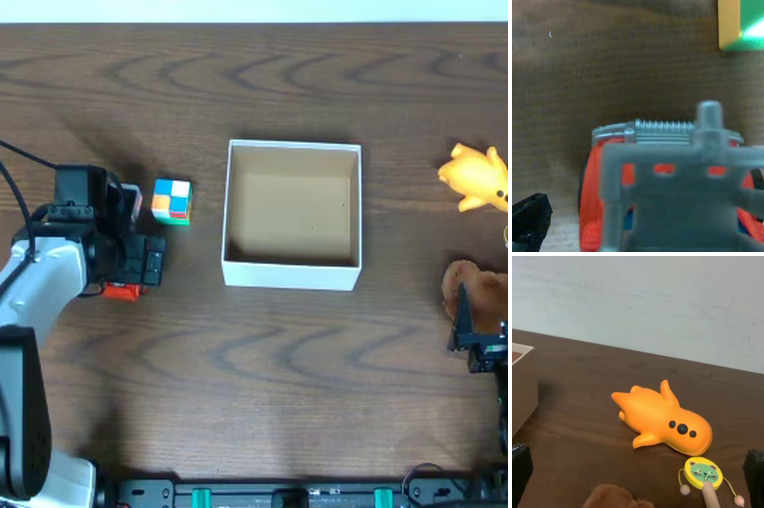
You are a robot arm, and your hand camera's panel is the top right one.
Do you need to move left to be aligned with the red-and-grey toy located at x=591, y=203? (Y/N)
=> Y
